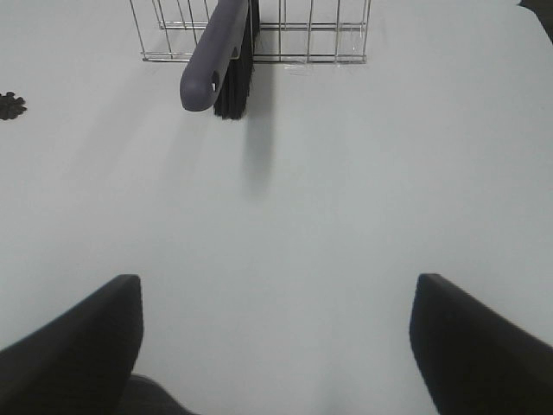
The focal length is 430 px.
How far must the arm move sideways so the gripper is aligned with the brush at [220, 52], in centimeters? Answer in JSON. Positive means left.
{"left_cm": 4.2}
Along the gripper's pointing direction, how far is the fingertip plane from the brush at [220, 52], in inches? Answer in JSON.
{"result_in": 11.5}
